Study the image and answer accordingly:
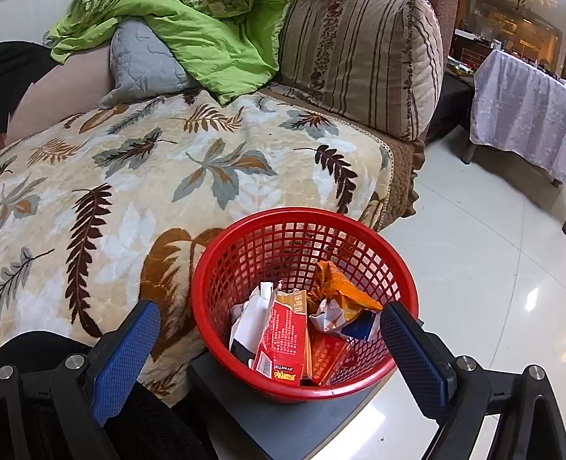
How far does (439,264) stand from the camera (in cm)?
88.2

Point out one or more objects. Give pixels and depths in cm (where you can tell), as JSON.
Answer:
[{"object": "orange wrapper", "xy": [340, 286], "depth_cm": 27.7}, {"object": "lilac cloth", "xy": [543, 119]}, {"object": "red mesh basket", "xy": [302, 236]}, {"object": "dark board", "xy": [275, 425], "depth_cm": 29.8}, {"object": "glossy tiled floor", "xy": [506, 281], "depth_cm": 82.3}]

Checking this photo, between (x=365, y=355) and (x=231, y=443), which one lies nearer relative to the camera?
(x=365, y=355)

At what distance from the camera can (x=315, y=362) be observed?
0.28m

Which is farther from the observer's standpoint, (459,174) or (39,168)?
(459,174)

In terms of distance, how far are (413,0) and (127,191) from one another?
2.028 feet

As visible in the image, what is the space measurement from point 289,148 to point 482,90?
1.50 m

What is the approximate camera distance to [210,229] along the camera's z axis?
31.4 cm

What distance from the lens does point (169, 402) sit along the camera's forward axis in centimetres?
36.5

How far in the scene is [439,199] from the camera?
1169 mm

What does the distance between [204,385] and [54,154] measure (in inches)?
19.99

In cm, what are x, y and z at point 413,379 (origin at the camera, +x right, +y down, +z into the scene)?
(4.4, 5.0, 7.8)

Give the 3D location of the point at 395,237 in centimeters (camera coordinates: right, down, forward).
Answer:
(40.5, 2.8, 96.9)

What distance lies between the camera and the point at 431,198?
116.5 cm

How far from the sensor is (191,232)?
11.99 inches

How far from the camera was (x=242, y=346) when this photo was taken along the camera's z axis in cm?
22.2

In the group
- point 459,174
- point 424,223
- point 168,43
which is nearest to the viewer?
point 168,43

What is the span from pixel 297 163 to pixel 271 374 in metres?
0.30
